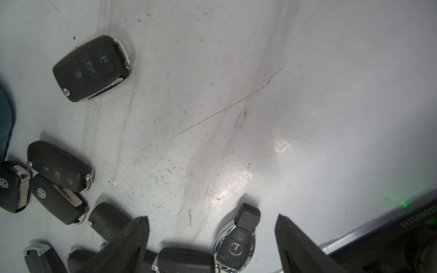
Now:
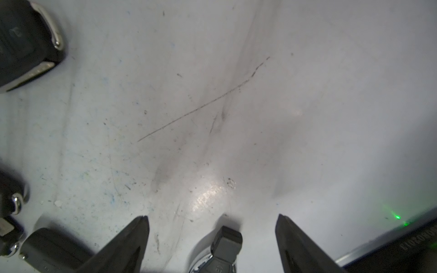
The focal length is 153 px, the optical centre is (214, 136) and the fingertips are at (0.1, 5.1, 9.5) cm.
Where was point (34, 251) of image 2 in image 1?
[99, 218]
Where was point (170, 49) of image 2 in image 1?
[205, 65]
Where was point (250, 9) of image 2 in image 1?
[266, 33]
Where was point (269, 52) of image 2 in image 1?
[281, 65]
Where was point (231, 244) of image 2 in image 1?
[252, 216]
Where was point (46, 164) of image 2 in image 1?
[109, 153]
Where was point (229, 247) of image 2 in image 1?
[250, 219]
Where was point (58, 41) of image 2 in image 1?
[128, 63]
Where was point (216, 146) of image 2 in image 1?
[239, 138]
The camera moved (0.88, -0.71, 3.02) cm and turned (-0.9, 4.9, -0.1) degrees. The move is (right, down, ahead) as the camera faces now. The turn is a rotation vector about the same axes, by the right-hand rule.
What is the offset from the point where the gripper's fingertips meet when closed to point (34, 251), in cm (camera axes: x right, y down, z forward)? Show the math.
Same point in image 1: (99, 218)
Lens distortion: small
Without the rotation = (99, 218) rotated by (0.9, -4.9, 0.1) degrees = (78, 220)
Disparity in x = 78 - 34 = 44 px
Pixels from centre = 78 - 214 = -136 px
Depth = (focal length × move right - pixels from centre × move ahead) / disparity = (153 × 0.88 - (-136) × 3.02) / 44 = (134.64 - (-410.72)) / 44 = 545.36 / 44 = 12.4 cm
Right of the camera ≈ -14.6 cm
Down from the camera ≈ 8.7 cm
From the fingertips = (right, down, depth) - fingertips = (-14.6, 8.7, 12.4) - (0.1, 5.1, 9.5) = (-14.7, 3.6, 2.9) cm
Is that point where the fingertips would close? no
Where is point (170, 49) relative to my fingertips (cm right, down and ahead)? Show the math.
Same point in image 1: (205, 65)
Lens distortion: small
Without the rotation = (205, 65) rotated by (0.9, -4.9, 0.1) degrees = (192, 61)
Disparity in x = 192 - 170 = 22 px
Pixels from centre = 192 - 214 = -22 px
Depth = (focal length × move right - pixels from centre × move ahead) / disparity = (153 × 0.88 - (-22) × 3.02) / 22 = (134.64 - (-66.44)) / 22 = 201.08 / 22 = 9.1 cm
Right of the camera ≈ -2.7 cm
Down from the camera ≈ -4.8 cm
From the fingertips = (right, down, depth) - fingertips = (-2.7, -4.8, 9.1) - (0.1, 5.1, 9.5) = (-2.8, -9.9, -0.4) cm
Is that point where the fingertips would close? no
